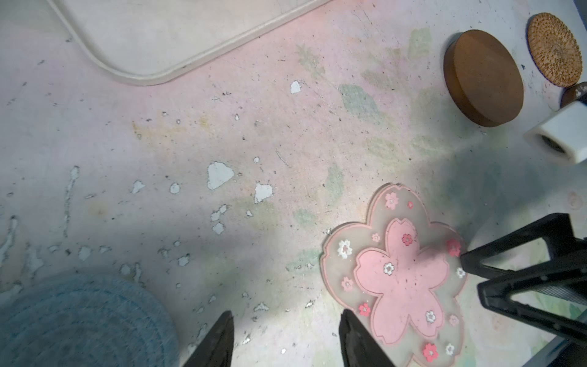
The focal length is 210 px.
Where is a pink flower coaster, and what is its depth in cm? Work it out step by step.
Position in the image: (394, 276)
Edges: (357, 223), (462, 339)
Apparent span = sqrt((462 - 357)^2 + (339 - 223)^2) = 156 px
Actual span: about 14.6 cm
Depth = focal length * actual span / apparent span = 210 * 14.6 / 156 = 19.7 cm
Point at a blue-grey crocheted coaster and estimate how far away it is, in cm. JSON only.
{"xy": [82, 320], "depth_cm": 12.2}
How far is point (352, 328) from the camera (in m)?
0.078
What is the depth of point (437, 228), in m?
0.200
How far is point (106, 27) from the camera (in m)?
0.147
